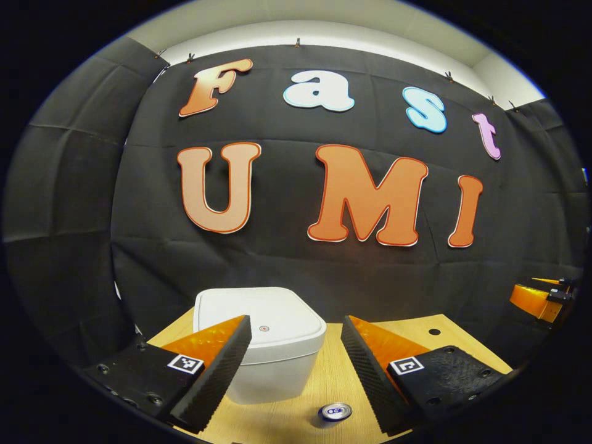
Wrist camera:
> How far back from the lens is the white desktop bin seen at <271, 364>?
24.4 cm.
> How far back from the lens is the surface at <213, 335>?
10.3 cm.
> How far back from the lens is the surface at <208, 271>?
66.9 cm.
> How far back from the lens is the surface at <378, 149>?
54.1 cm.
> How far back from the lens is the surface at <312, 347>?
25.9 cm.
